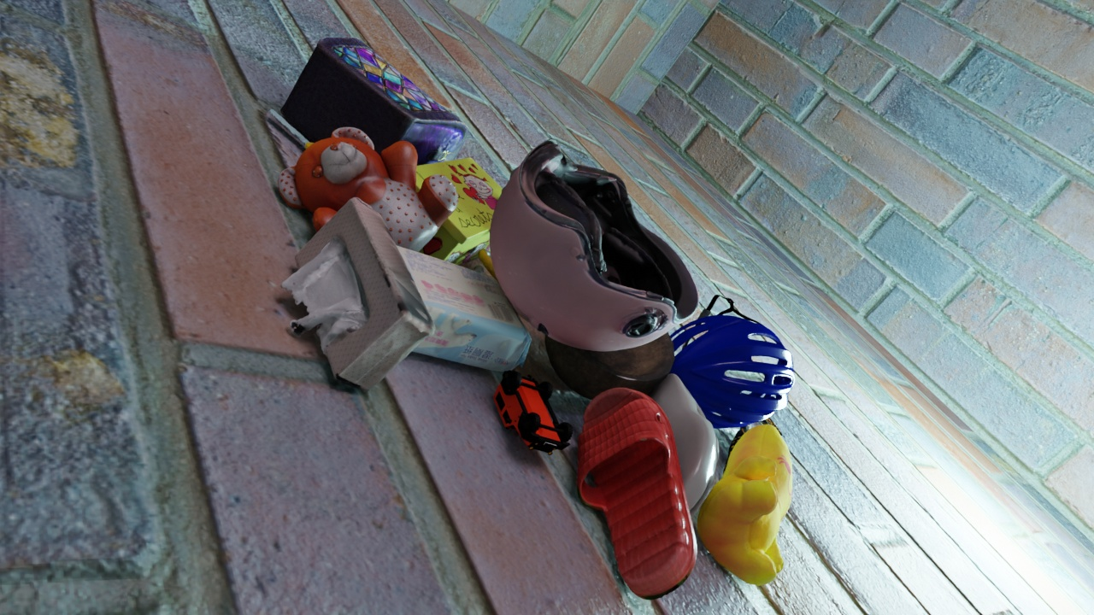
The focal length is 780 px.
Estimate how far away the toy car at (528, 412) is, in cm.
77.6
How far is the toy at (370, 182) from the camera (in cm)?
87.8
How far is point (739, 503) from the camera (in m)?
0.83
